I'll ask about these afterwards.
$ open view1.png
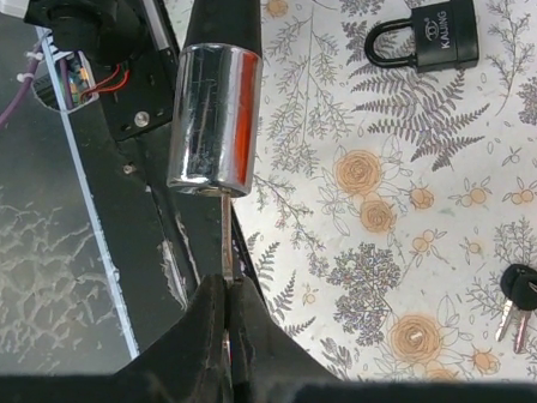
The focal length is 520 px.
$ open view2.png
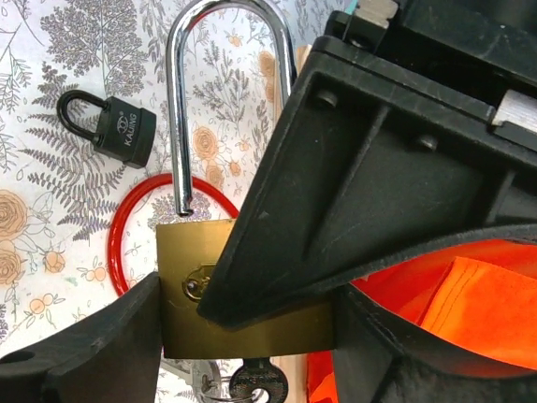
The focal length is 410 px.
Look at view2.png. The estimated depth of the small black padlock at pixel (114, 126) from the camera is 14.4 in.
